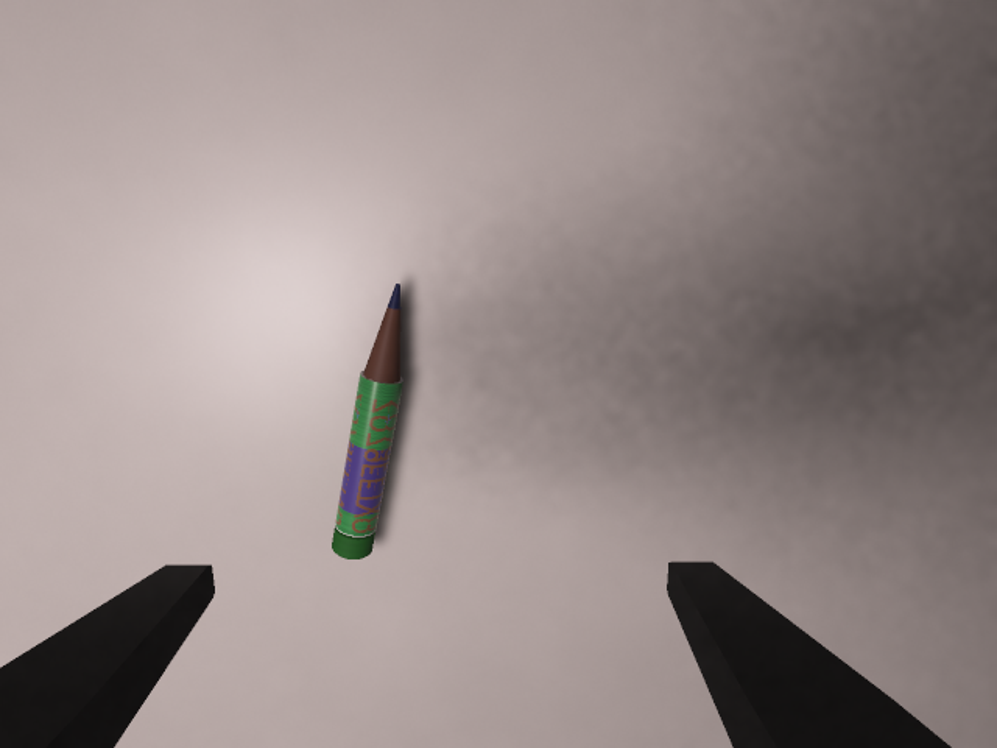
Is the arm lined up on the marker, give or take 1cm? nope
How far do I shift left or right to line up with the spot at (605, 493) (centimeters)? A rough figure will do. right 5cm
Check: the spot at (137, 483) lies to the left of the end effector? yep
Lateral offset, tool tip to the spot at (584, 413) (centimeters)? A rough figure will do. right 4cm
